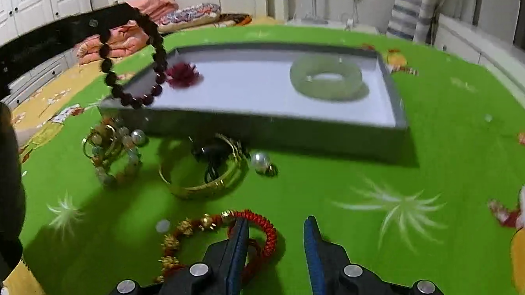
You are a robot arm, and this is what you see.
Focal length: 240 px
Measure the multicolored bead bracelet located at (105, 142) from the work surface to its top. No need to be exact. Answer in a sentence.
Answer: It's 25mm tall.
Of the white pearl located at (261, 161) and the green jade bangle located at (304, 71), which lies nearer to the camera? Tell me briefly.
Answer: Should be the white pearl.
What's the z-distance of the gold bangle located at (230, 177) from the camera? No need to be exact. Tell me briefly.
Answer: Approximately 160mm.
